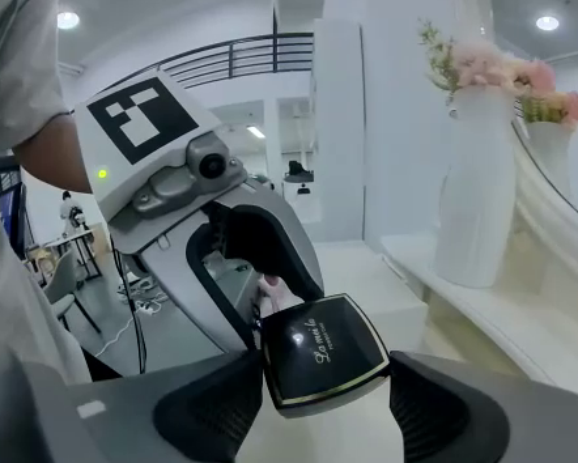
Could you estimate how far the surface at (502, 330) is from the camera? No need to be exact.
0.10 m
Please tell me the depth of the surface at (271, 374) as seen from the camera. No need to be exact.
0.08 m
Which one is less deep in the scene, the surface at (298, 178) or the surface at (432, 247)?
The surface at (432, 247)
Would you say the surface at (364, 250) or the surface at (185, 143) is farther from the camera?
The surface at (364, 250)
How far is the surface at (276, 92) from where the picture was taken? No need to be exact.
2.96 m
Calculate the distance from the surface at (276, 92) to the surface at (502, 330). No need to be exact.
3.73 m
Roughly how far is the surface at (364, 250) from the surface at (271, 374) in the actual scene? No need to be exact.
0.33 m
